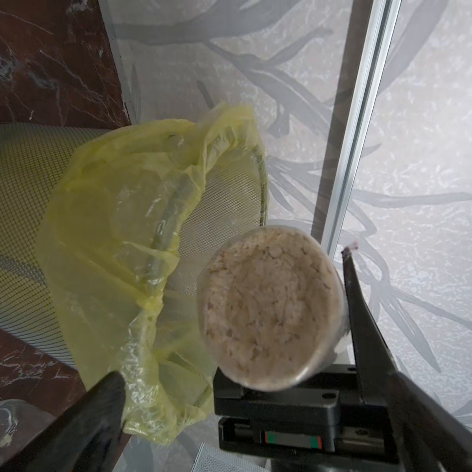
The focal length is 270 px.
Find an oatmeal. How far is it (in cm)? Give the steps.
Pixel: (269, 306)
Endpoints: (202, 342), (338, 275)
Apparent size = √((338 − 202)² + (342 − 275)²) = 152 px
Real size ≈ 6.2 cm
Distance from the camera = focal length × real size / apparent size = 270 × 6.2 / 152 = 11.0 cm
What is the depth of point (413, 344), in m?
0.627
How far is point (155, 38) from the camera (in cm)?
41.6
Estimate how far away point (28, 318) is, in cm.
20.1
